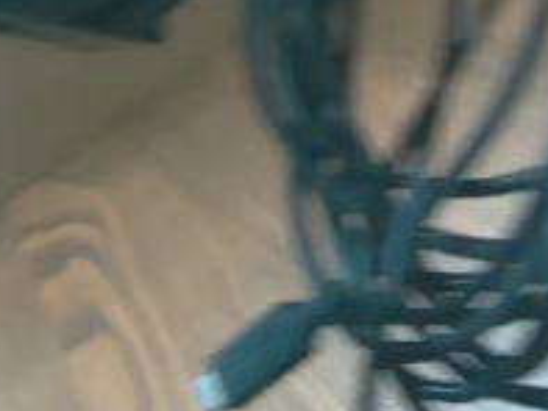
> whats closer to the camera point (157, 201) or point (51, 56)
point (157, 201)
> Need the closer of point (70, 356) and point (143, 106) to the camera.
point (70, 356)
> How far off is point (207, 148) from whoever took this picture? Spell it out.
eighty-eight centimetres
> Point (143, 106) to point (70, 356), how far? Spell it out.
thirty-eight centimetres
